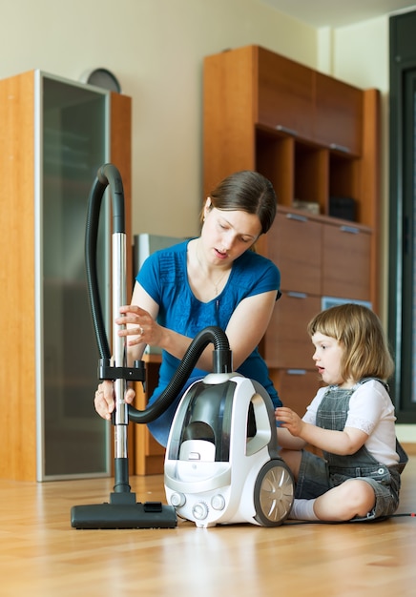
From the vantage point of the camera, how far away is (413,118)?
5.80m

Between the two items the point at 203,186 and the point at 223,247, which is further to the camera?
the point at 203,186

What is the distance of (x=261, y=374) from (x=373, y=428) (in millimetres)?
384

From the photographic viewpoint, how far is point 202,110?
5172mm

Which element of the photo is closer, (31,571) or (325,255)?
(31,571)

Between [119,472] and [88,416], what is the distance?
5.47 ft

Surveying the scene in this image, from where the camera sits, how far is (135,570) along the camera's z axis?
1.60 m

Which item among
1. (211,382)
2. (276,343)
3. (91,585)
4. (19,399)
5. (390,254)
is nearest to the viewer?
(91,585)

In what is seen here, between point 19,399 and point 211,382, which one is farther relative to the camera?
point 19,399

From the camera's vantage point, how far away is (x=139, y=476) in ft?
12.9

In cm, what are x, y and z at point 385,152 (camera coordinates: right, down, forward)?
(112, -92, 586)

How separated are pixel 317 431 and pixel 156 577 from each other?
86 cm

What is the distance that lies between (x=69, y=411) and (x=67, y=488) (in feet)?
1.61

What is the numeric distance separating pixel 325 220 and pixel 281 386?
1.03 m

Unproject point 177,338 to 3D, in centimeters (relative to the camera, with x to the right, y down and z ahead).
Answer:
(-7, 10, 226)

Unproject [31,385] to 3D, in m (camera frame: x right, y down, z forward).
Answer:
(-0.70, 0.35, 3.68)

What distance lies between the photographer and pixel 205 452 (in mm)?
2117

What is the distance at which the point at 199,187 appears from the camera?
516 cm

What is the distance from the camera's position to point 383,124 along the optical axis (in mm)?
5867

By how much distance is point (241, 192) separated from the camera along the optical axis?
2.36 meters

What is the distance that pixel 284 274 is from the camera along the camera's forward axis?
16.3ft

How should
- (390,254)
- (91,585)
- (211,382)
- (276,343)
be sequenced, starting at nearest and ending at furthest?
(91,585), (211,382), (276,343), (390,254)

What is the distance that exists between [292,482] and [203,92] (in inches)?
131
